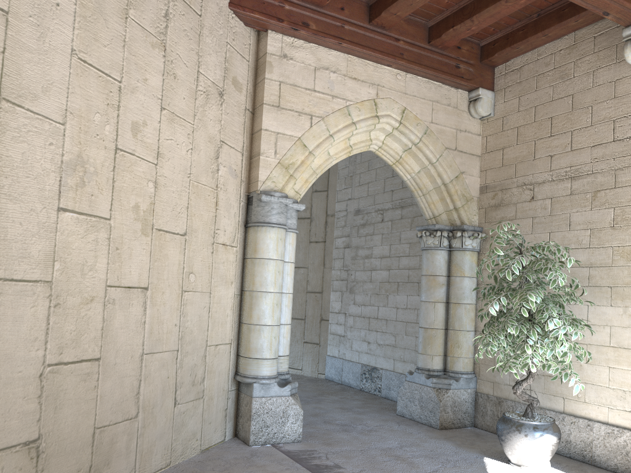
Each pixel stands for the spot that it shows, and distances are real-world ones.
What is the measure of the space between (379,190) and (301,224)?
149cm

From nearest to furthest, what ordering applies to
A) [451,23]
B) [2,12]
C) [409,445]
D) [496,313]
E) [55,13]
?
[2,12], [55,13], [496,313], [409,445], [451,23]

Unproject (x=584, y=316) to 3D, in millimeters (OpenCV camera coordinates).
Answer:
(1917, 387, 3891)

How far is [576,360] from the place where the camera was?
12.8 ft

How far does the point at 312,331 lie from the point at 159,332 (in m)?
4.21

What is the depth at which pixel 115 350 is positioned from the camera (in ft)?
8.90

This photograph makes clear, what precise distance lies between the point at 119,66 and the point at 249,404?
7.50ft

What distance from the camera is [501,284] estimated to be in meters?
3.72

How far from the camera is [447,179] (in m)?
4.70

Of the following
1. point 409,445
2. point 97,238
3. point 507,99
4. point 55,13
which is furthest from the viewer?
point 507,99

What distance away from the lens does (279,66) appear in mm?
3961

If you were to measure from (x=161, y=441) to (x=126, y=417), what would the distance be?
386 mm

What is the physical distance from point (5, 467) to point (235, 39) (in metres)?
2.91

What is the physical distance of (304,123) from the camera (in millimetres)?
4051

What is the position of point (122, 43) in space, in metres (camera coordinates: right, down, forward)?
(-0.95, -1.08, 2.69)

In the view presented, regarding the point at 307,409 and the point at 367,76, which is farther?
the point at 307,409

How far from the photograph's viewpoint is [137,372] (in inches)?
113

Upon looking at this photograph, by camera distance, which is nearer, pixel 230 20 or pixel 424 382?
pixel 230 20

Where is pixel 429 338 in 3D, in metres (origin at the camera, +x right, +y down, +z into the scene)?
(0.99, 0.67, 4.76)

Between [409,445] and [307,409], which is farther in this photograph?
[307,409]

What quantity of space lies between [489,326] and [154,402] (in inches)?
84.7

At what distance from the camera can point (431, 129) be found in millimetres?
4637

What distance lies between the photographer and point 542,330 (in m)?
3.41
